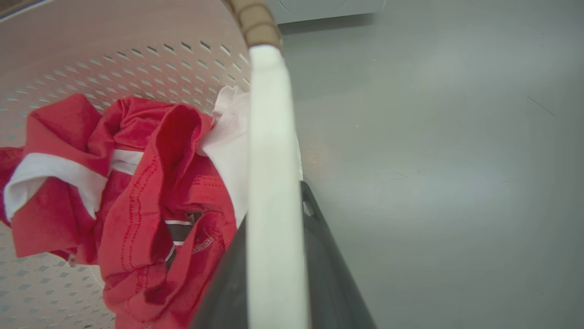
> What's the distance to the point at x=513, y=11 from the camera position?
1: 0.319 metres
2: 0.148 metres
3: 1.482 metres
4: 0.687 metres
1
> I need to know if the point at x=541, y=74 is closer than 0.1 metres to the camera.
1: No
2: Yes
1
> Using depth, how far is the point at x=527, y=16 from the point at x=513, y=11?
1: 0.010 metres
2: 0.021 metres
2
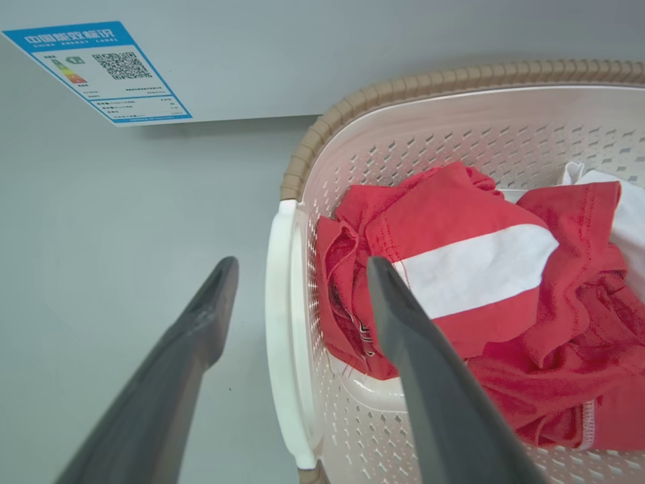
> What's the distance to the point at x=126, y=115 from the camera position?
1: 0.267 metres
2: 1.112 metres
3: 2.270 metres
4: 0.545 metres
1
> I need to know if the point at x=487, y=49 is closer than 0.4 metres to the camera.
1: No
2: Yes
2
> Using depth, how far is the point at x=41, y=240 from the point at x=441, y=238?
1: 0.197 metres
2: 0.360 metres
2
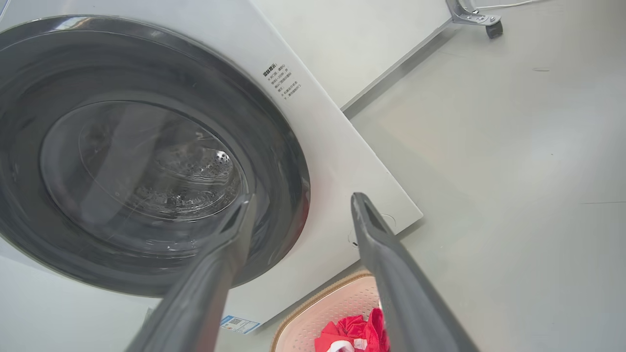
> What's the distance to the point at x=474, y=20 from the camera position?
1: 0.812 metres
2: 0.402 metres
1
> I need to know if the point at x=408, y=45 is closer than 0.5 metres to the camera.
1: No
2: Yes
1
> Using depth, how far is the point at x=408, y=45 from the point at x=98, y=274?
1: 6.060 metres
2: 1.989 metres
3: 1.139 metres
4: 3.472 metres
3
